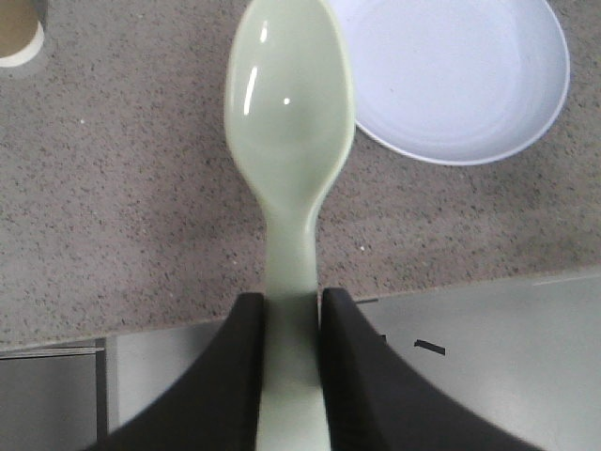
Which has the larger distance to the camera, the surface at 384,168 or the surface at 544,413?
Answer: surface at 544,413
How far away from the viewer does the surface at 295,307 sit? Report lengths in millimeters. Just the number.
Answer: 112
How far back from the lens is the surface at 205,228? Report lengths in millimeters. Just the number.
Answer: 370
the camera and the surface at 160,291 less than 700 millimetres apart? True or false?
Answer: true
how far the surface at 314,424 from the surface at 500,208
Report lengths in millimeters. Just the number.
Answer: 336
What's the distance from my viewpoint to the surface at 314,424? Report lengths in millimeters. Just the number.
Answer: 106
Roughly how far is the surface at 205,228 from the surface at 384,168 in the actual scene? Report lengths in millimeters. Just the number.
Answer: 158
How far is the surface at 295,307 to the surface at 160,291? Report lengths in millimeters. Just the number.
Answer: 264
